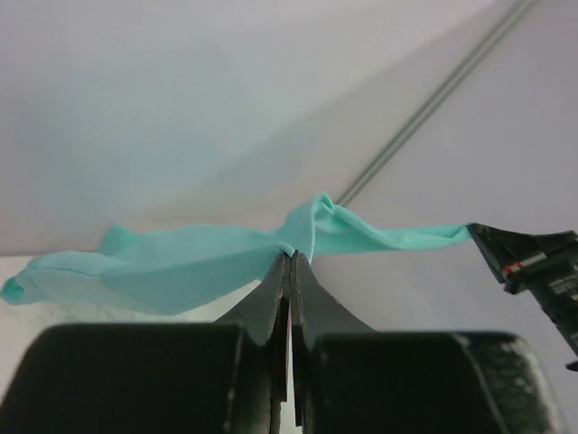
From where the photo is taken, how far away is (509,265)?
44.8 cm

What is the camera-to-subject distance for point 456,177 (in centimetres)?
82.5

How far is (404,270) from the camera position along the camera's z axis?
0.907 m

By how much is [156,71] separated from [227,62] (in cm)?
10.6

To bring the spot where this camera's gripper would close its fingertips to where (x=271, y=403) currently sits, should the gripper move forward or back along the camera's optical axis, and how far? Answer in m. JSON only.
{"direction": "back", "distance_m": 0.087}

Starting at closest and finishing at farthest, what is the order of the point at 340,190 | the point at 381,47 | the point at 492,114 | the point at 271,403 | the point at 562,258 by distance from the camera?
the point at 271,403
the point at 562,258
the point at 381,47
the point at 492,114
the point at 340,190

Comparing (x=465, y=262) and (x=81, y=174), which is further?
(x=465, y=262)

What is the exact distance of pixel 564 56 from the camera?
69.3 centimetres

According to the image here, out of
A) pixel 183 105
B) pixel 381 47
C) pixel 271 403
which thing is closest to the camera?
pixel 271 403

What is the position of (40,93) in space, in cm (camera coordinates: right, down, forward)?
(-33.2, -16.3, 45.8)

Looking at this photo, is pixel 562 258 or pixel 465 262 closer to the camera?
pixel 562 258

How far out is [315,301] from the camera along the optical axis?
94 mm

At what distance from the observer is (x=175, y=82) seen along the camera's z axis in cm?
53.2

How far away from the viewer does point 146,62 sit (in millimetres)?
490

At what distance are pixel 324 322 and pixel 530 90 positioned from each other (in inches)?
33.95

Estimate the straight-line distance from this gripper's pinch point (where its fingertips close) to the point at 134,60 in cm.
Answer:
45.9

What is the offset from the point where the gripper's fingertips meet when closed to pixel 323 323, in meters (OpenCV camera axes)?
(0.008, 0.005, -0.070)

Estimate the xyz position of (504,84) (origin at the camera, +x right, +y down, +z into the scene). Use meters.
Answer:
(0.460, -0.293, 0.765)

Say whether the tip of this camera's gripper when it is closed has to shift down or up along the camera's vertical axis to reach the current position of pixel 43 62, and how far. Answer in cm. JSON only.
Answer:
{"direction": "up", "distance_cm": 21.1}

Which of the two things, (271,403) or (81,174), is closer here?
(271,403)

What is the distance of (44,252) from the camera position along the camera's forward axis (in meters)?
0.680

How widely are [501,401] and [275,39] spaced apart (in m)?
0.600

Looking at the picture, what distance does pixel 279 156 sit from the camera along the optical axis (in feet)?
2.558

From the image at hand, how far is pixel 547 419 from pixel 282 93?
0.661m

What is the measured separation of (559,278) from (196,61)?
1.844 feet

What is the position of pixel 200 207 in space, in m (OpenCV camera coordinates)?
(-0.208, -0.025, 0.792)

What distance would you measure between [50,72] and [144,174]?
228 mm
